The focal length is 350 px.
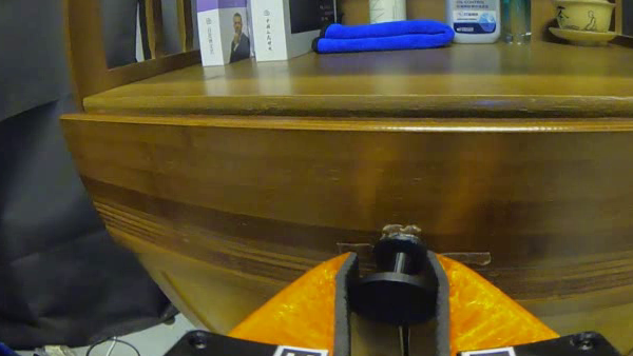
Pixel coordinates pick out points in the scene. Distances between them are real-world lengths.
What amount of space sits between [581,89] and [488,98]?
55 mm

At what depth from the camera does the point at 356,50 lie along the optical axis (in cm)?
30.6

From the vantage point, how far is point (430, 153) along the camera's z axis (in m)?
0.143

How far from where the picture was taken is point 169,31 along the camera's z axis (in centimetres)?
32.4

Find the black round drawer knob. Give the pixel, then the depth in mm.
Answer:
(394, 289), 130 mm

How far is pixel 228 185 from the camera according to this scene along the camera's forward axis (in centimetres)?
19.9

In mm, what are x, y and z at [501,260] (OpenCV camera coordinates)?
(93, 54, 160)

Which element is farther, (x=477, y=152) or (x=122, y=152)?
(x=122, y=152)

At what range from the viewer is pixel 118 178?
249mm

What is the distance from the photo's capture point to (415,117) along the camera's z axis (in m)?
0.148

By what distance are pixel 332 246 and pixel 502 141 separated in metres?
0.112

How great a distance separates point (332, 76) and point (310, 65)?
2.44 inches

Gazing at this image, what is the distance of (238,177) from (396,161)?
89 mm

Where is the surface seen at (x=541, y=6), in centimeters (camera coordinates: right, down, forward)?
(29.5, -26.2, 33.7)

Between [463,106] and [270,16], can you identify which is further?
[270,16]

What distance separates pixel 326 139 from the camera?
0.515ft

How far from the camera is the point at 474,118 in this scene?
137mm

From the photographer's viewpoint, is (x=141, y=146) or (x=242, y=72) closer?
(x=141, y=146)
